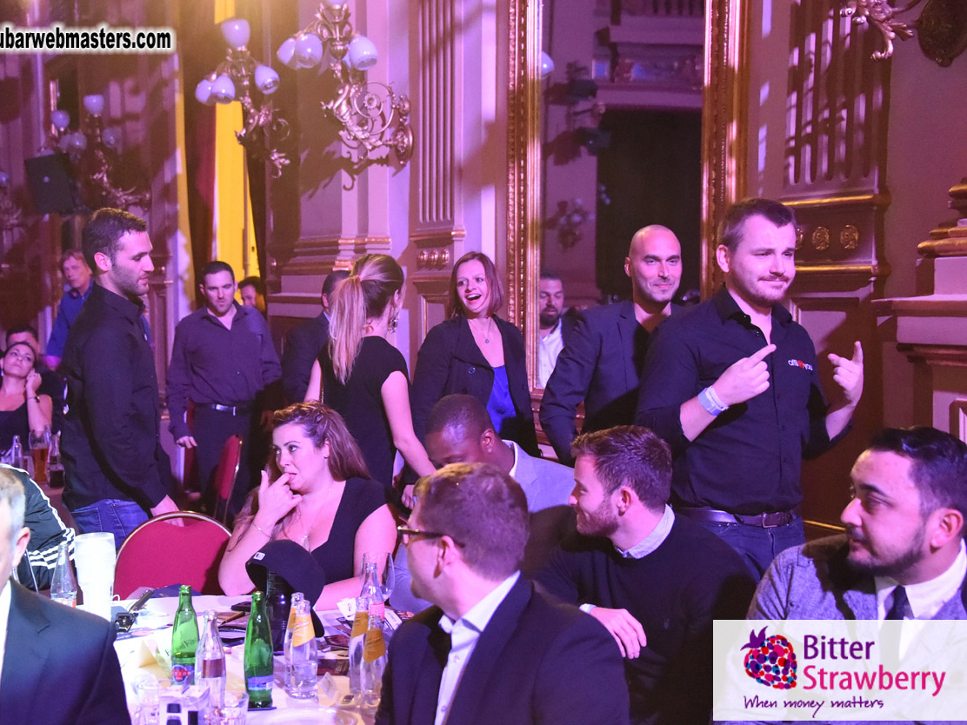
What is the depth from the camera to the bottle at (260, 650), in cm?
325.0
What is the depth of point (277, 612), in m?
3.68
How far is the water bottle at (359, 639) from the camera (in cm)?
334.9
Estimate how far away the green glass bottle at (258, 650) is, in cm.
325.0
